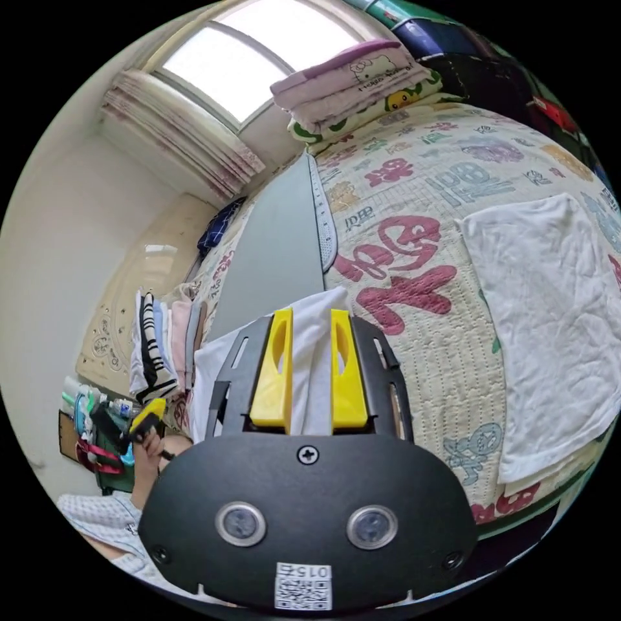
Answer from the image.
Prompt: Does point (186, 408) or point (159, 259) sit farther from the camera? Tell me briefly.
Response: Point (159, 259) lies farther out.

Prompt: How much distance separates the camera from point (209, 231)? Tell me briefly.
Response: Depth: 174.3 cm.

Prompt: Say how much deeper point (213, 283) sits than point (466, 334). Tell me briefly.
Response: Point (213, 283) is 85.4 cm farther back.

